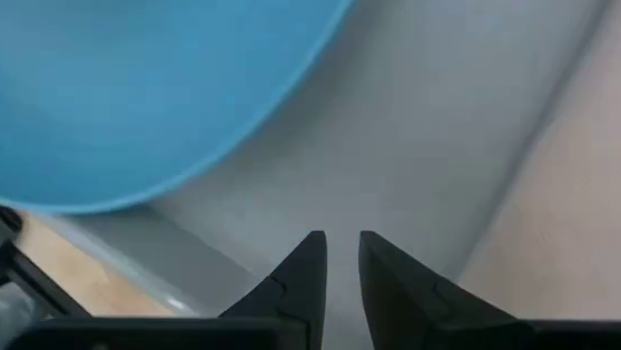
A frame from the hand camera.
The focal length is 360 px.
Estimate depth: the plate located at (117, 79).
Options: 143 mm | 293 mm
143 mm
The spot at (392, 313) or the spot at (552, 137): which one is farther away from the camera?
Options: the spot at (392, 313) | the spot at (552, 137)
the spot at (552, 137)
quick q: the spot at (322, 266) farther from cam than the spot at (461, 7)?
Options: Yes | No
No
